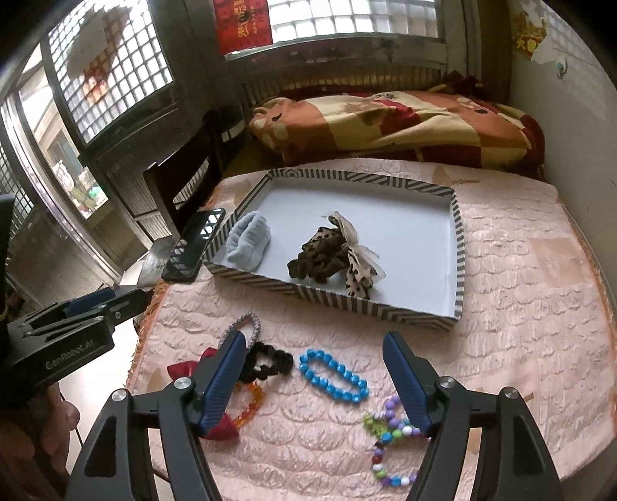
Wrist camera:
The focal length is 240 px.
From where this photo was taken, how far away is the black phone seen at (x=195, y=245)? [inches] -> around 14.4 inches
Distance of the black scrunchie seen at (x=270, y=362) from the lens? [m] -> around 0.239 meters
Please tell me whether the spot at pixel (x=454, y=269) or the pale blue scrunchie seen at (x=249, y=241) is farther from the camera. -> the pale blue scrunchie seen at (x=249, y=241)
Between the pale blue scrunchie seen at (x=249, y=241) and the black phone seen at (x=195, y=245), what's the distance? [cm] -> around 13.1 centimeters
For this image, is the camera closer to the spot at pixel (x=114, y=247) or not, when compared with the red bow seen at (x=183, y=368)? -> no
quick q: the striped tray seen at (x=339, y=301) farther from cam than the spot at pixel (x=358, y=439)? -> yes
